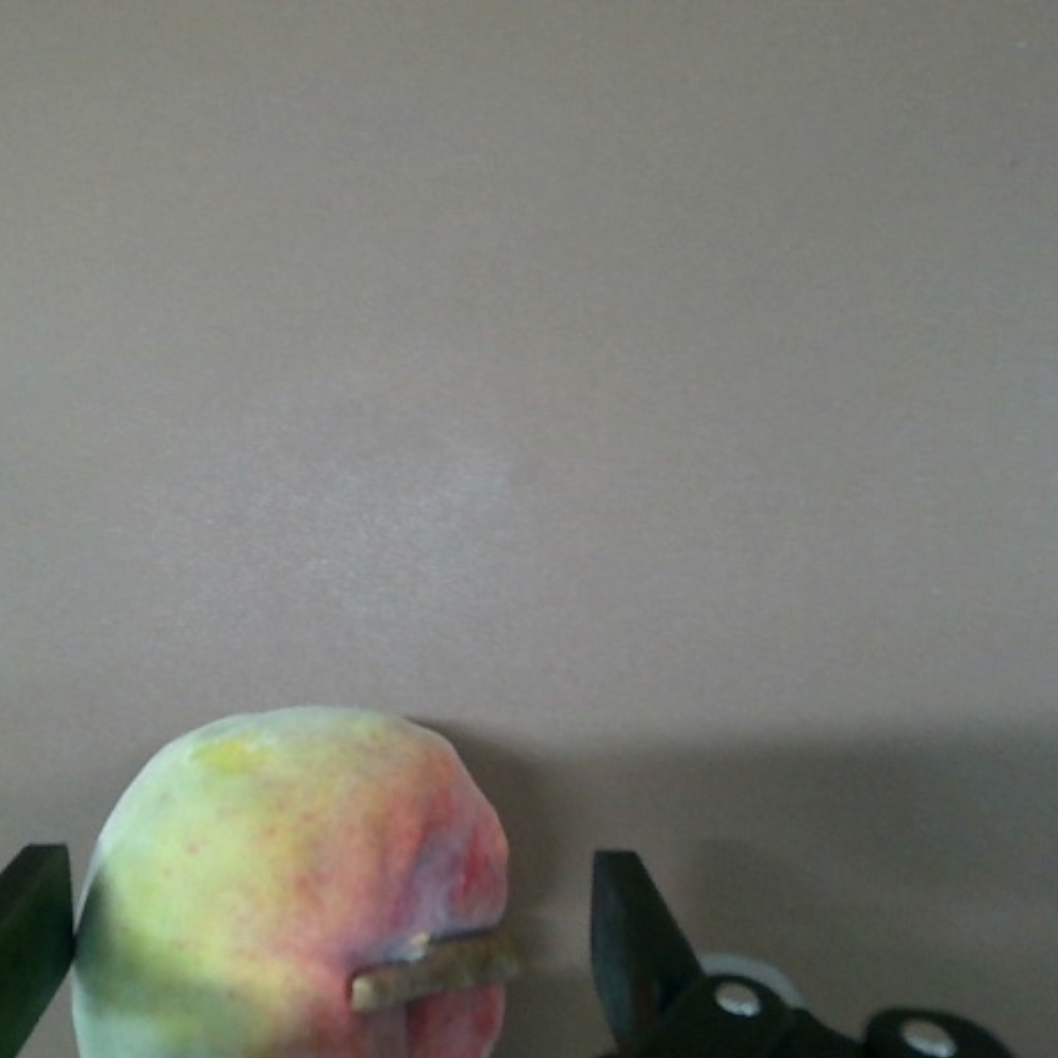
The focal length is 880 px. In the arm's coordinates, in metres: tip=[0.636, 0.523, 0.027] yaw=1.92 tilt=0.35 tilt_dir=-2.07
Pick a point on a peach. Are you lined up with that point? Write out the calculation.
Peach: at (294, 899)
Going straight down, the gripper lands at: (341, 870)
Error right in the image ≈ 0.003 m
Error up in the image ≈ 0.002 m
Image right, in the arm's axes = (cos(yaw), sin(yaw)) = (cos(1.92), sin(1.92)) = (-0.342, 0.940)
Image up, in the arm's axes = (-sin(yaw), cos(yaw)) = (-0.940, -0.342)
Move = error right × image right + error up × image up = 0.003 × (-0.342, 0.940) + 0.002 × (-0.940, -0.342) = (-0.003, 0.002) m
Goal = tip + move = (0.636, 0.523) + (-0.003, 0.002) = (0.633, 0.525) m
Distance to move = √((-0.003)² + 0.002²) = 0.004 m
Lined up (within 0.02 m)? 0.004 < 0.02, so yes
